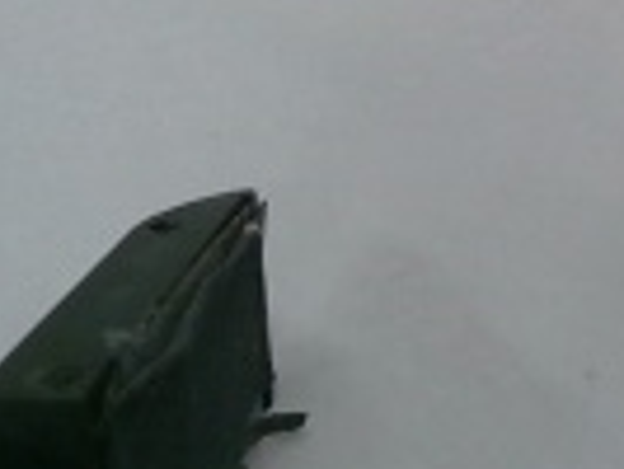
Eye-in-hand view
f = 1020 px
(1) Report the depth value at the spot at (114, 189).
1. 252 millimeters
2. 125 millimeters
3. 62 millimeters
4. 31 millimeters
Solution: 2
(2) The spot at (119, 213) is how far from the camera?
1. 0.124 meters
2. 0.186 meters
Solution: 1
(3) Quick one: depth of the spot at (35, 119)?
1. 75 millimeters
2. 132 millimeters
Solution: 2
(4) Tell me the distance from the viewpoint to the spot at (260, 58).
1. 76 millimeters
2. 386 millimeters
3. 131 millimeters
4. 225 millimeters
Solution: 3
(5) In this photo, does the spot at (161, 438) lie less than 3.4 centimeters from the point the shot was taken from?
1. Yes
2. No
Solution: 2
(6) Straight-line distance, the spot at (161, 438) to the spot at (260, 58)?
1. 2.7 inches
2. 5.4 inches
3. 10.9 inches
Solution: 1
